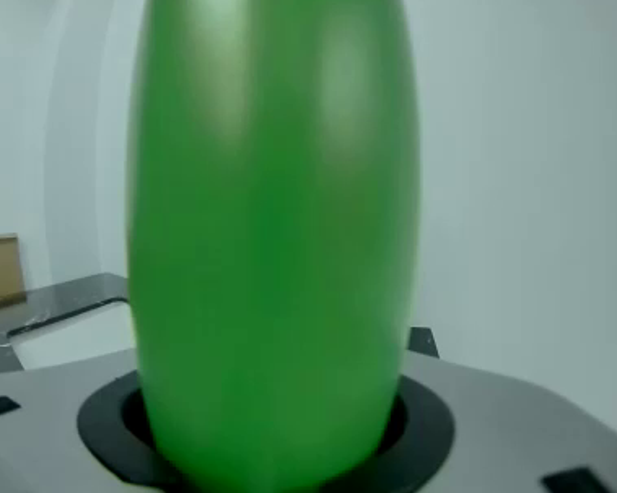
The distance from the camera to the bottle at x=274, y=170 is 4 cm.
Looking through the camera, the spot at x=459, y=171 is about 39 cm away.
The spot at x=90, y=231 has a depth from the camera of 66 cm.
For the spot at x=93, y=20 versus the spot at x=65, y=324, closer to the camera is the spot at x=65, y=324.
The spot at x=67, y=142 sits 53 cm from the camera.
Of the spot at x=461, y=18 and the spot at x=176, y=215, the more remote from the camera is the spot at x=461, y=18.
